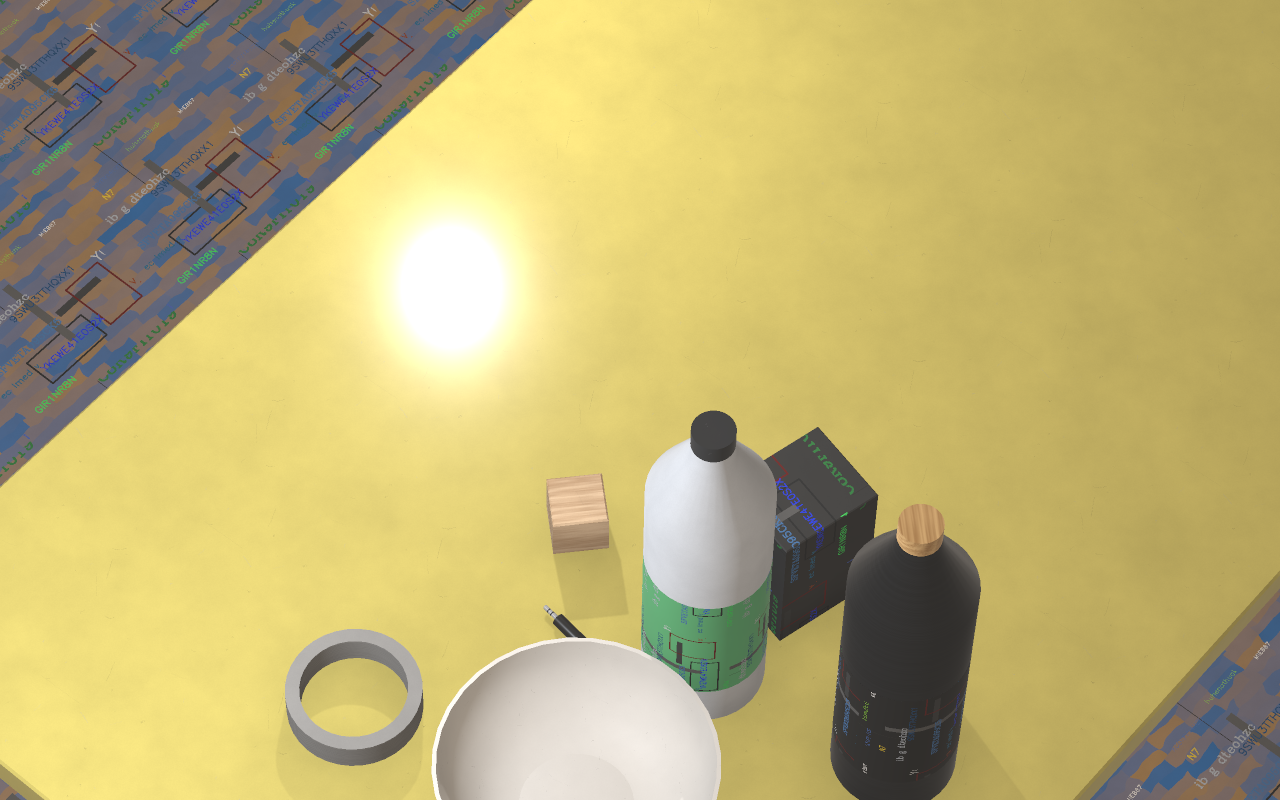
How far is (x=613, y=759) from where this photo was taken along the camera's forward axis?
3.17m

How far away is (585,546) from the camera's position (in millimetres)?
3260

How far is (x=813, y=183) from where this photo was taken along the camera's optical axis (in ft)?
11.29

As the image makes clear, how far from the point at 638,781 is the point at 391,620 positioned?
218mm

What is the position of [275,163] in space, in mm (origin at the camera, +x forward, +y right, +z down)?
(4609, -369, -239)

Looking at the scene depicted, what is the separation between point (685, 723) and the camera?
123.94 inches

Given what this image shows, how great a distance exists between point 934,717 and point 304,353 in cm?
59.1

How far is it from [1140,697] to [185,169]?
1.67 m

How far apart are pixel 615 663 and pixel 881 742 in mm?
204

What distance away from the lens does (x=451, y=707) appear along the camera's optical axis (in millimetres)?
3123

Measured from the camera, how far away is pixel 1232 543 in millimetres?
3276

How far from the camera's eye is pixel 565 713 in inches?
125.14

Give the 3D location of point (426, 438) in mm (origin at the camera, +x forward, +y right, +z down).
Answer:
(3316, -155, 28)

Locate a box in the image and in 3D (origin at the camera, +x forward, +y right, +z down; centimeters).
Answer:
[815, 529], at (313.4, 12.1, 8.9)

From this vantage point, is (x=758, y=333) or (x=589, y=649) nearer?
(x=589, y=649)

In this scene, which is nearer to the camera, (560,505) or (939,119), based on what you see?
(560,505)

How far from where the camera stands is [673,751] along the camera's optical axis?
3155 mm

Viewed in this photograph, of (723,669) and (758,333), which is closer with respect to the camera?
(723,669)
